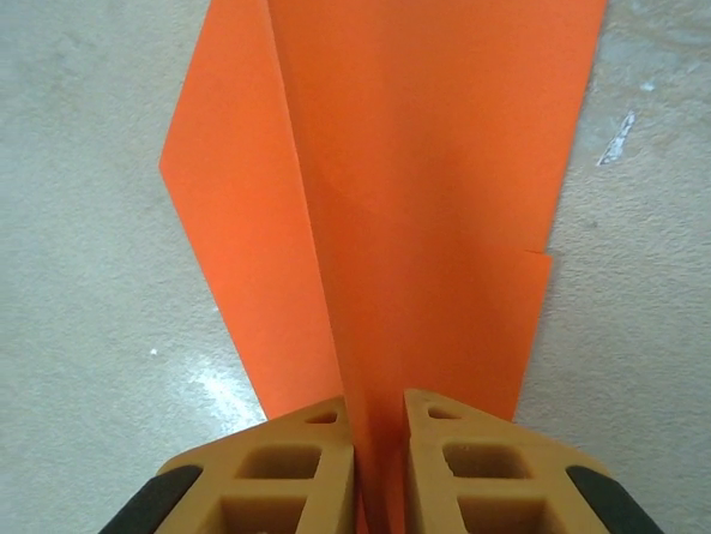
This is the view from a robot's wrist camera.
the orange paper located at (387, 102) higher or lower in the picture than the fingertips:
higher
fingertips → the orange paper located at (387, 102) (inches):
2.6
